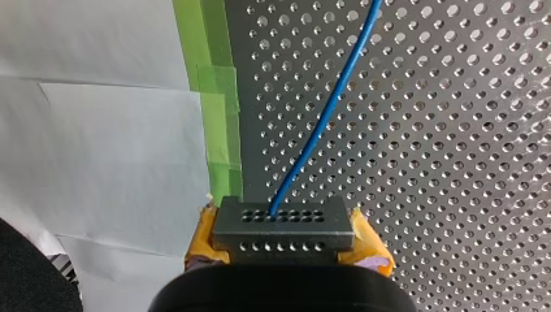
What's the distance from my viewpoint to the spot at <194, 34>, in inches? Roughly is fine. About 15 in.
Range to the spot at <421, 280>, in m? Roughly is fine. The camera is 0.45 m from the spot at <421, 280>.
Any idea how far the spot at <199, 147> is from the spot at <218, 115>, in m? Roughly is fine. That's roughly 0.05 m.
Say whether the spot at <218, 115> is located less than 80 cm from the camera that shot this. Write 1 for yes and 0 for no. 1
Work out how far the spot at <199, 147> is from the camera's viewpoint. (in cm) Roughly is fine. Close to 44 cm.
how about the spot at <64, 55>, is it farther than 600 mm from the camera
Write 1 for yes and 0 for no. 0
